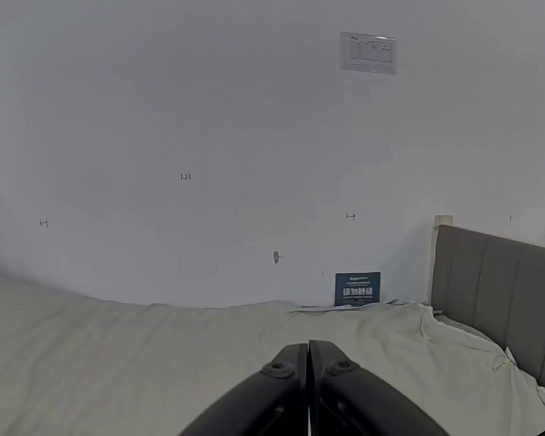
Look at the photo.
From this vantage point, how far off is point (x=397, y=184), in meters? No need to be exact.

1.20 m

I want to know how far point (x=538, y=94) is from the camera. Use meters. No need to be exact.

1.16 m

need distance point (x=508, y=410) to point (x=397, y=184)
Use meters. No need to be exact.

0.90 m

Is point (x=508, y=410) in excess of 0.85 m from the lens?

no

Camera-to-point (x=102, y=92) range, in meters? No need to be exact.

1.17 m

